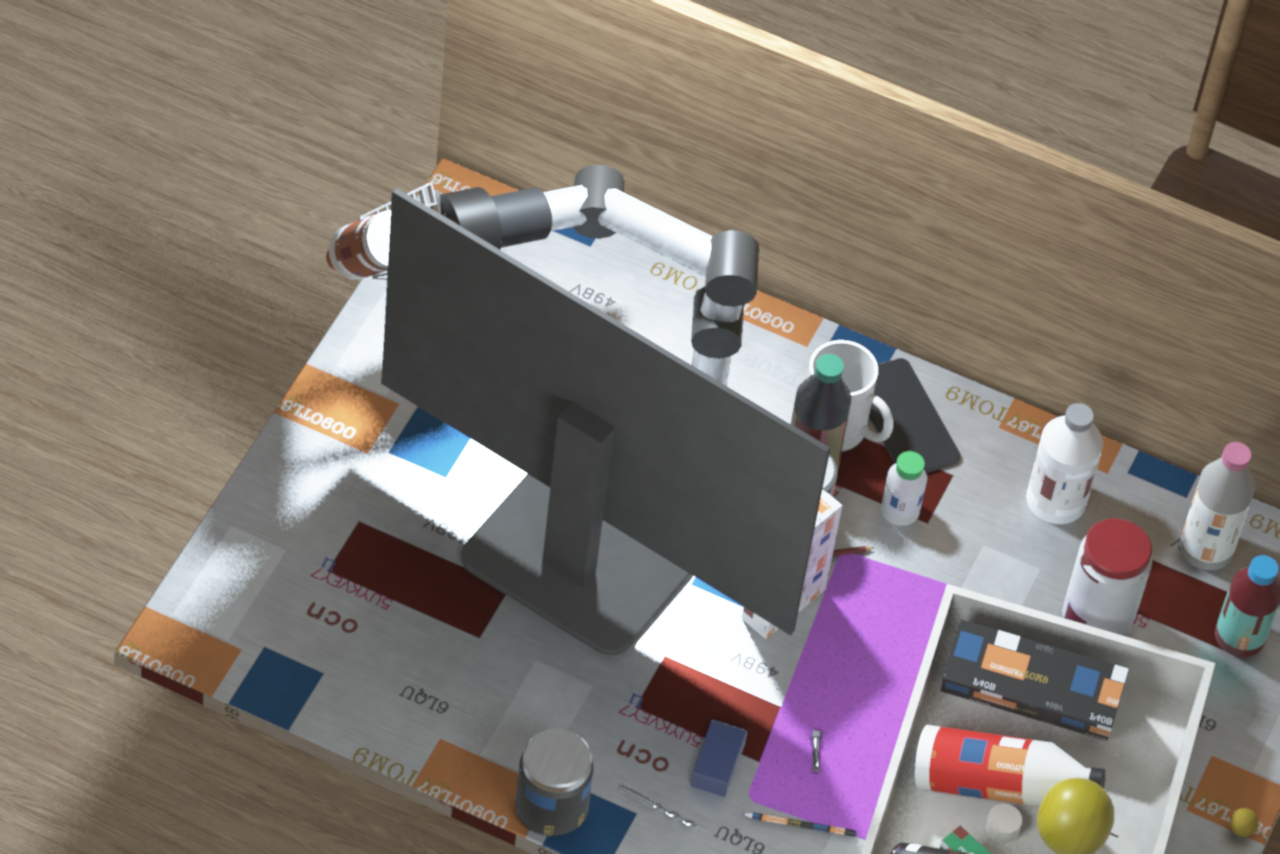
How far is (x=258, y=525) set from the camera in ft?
15.883

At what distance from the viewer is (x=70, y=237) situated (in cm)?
622.1

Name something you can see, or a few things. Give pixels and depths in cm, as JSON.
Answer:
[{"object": "monitor", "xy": [594, 444], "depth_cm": 460.6}, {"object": "jar", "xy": [1109, 576], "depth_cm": 472.8}]

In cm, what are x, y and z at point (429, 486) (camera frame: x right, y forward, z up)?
(-23.4, 489.0, -6.6)

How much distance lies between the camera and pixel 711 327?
4.782m

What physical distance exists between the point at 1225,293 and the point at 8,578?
1.887 m

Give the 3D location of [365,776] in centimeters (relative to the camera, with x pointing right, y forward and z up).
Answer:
(-29.2, 468.9, -37.2)

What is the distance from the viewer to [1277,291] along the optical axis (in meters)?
4.709

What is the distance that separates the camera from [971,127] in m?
4.739

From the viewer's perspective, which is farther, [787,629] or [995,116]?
[995,116]

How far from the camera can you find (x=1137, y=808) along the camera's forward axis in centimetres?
471.2

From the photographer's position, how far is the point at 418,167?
634.6cm

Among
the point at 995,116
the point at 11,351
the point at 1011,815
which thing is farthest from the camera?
the point at 995,116

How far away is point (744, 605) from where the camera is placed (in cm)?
469.6

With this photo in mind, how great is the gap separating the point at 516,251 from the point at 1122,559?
83.0cm

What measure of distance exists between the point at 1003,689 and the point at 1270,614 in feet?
1.030

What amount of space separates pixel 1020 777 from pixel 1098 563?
260 mm

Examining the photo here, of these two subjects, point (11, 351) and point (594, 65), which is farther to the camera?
point (11, 351)
